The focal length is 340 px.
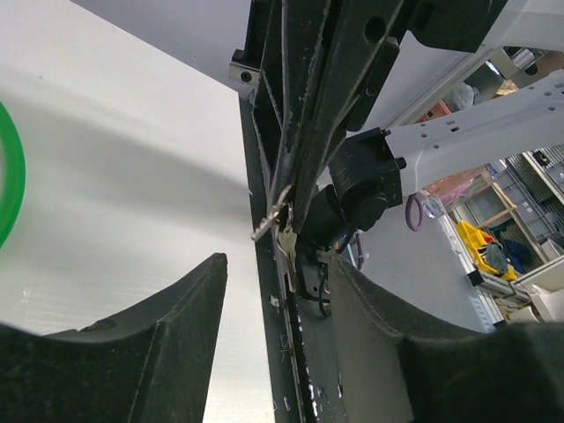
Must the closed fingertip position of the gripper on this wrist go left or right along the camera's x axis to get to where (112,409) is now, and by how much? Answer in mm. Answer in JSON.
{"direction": "left", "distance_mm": 24}

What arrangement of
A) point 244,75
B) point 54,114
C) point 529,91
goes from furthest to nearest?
point 529,91 → point 54,114 → point 244,75

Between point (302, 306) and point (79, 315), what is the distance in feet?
0.71

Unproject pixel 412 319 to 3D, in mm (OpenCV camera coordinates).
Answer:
(29, 24, 78)

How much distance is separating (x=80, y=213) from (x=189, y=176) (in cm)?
12.7

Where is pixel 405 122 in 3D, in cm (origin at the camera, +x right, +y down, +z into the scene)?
(25.2, -19.4, 70.6)

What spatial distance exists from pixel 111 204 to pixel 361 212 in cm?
24.3

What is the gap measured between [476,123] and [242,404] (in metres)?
0.34

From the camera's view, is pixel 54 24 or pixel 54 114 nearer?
pixel 54 114

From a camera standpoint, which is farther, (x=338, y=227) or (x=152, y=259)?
(x=338, y=227)

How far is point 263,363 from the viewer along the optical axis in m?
0.31

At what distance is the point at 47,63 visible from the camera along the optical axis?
13.53 inches

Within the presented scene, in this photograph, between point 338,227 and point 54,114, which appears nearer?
point 54,114

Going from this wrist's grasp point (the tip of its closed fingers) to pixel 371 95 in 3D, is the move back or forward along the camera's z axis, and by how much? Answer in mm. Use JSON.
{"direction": "forward", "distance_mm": 20}

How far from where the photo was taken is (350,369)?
0.10 m

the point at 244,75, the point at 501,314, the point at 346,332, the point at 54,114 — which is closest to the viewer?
the point at 346,332

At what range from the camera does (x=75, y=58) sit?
37.4 cm

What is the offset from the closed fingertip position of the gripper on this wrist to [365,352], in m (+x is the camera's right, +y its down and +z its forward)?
(0.023, 0.014, -0.067)

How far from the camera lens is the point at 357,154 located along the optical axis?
0.37m

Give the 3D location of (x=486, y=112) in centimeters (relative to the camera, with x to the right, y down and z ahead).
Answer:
(20.8, -10.7, 34.8)

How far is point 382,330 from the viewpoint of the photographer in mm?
69

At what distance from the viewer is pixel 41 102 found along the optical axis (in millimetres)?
314

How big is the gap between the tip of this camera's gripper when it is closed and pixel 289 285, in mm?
240

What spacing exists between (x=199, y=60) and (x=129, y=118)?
0.25m

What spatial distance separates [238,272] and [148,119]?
20.6 centimetres

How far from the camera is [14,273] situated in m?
0.23

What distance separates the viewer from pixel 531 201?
3392 mm
